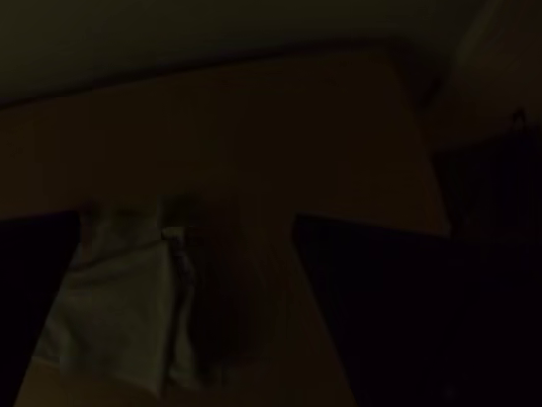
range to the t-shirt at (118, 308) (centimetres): 35.9
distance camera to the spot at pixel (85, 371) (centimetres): 34.0
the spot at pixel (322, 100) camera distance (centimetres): 44.6
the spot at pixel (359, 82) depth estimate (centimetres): 45.7
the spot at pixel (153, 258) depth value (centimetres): 37.6
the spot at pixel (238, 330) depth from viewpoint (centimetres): 37.0
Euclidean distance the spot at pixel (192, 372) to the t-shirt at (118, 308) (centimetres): 11.1
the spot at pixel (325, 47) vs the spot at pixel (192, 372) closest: spot at pixel (192, 372)
